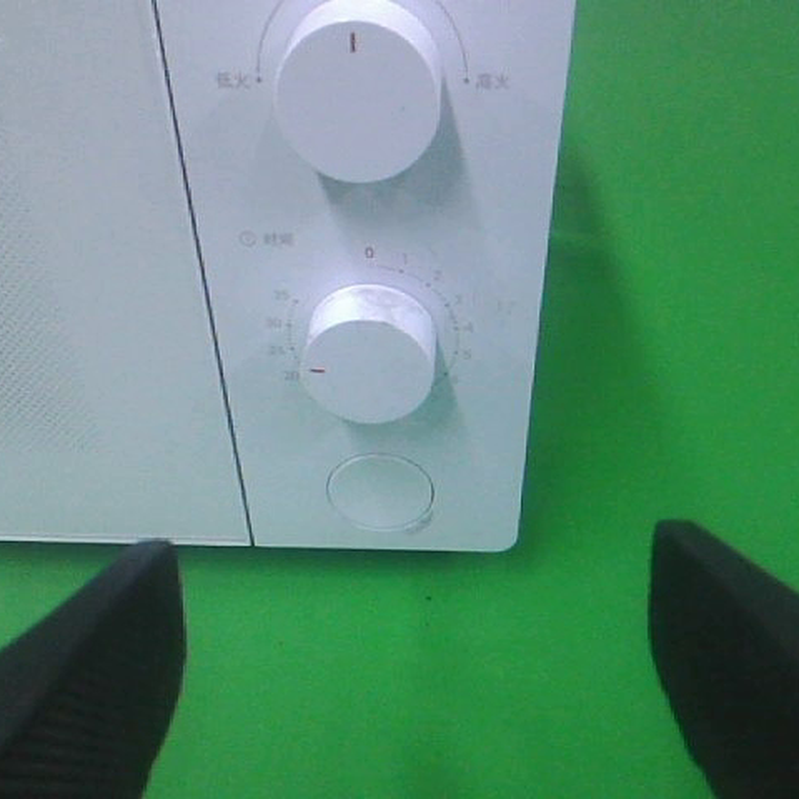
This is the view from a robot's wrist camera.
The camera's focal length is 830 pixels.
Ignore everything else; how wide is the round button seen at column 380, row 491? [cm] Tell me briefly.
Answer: About 3.5 cm, judging by the image.
